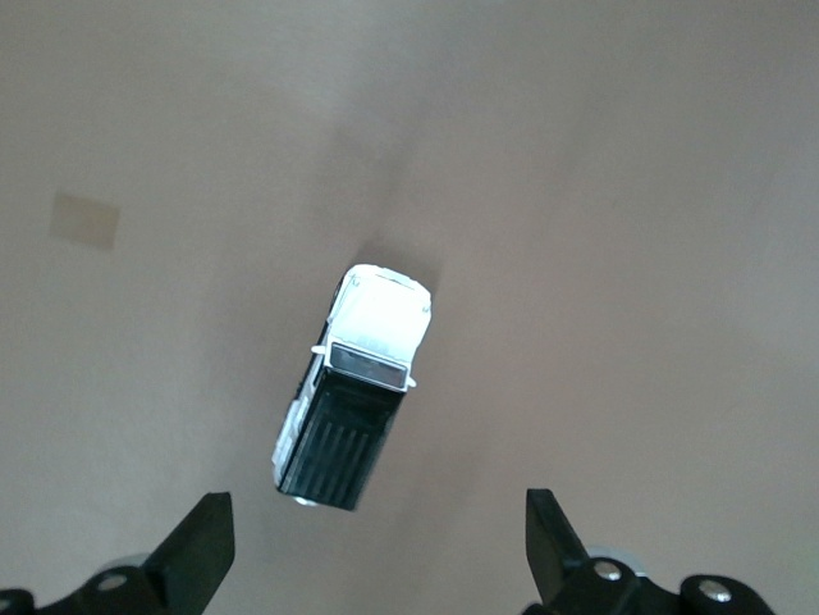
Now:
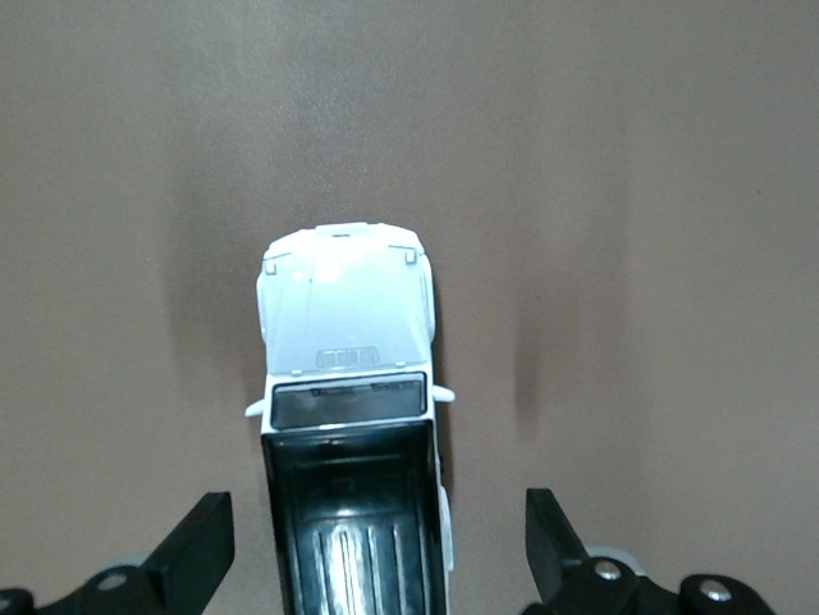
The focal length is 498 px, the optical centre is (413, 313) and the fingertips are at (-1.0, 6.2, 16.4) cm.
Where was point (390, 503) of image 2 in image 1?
[369, 423]
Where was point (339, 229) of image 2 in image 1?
[394, 279]
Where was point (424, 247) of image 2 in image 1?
[430, 307]
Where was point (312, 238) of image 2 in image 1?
[382, 280]
